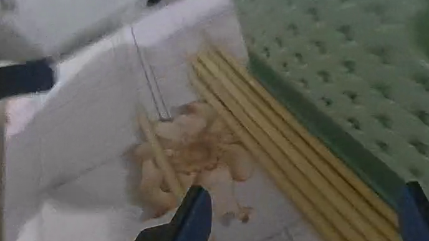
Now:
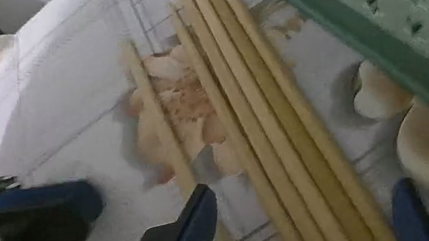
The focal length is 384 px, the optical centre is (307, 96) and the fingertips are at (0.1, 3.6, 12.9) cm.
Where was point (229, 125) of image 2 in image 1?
[219, 178]
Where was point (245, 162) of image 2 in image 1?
[232, 205]
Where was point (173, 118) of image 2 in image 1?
[172, 168]
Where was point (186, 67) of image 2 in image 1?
[185, 132]
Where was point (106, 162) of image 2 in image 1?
[110, 197]
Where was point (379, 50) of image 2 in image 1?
[329, 137]
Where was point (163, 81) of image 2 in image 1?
[166, 141]
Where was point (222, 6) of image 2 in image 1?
[220, 88]
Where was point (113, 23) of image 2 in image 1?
[128, 88]
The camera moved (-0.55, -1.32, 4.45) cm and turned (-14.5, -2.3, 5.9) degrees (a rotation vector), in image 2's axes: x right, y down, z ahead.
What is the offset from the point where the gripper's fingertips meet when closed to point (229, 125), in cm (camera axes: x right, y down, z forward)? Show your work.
Same point in image 1: (219, 178)
Lens distortion: too large to triangulate
Estimated depth ≈ 14.7 cm
Right of the camera = (x - centre x) * depth / focal length = (229 - 307) * 14.7 / 384 = -3.0 cm
Down from the camera = (y - centre y) * depth / focal length = (125 - 96) * 14.7 / 384 = 1.1 cm
Offset = (right, down, depth) - fingertips = (-3.0, 1.1, 14.7) - (0.1, 3.6, 12.9) = (-3.1, -2.5, 1.8) cm
If I closed now, would that point be between the fingertips? no
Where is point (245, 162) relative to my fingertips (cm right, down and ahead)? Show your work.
Same point in image 1: (232, 205)
Lens distortion: too large to triangulate
Estimated depth ≈ 13.8 cm
Right of the camera = (x - centre x) * depth / focal length = (245 - 307) * 13.8 / 384 = -2.2 cm
Down from the camera = (y - centre y) * depth / focal length = (162 - 96) * 13.8 / 384 = 2.4 cm
Offset = (right, down, depth) - fingertips = (-2.2, 2.4, 13.8) - (0.1, 3.6, 12.9) = (-2.3, -1.2, 0.9) cm
If I closed now, would that point be between the fingertips? maybe
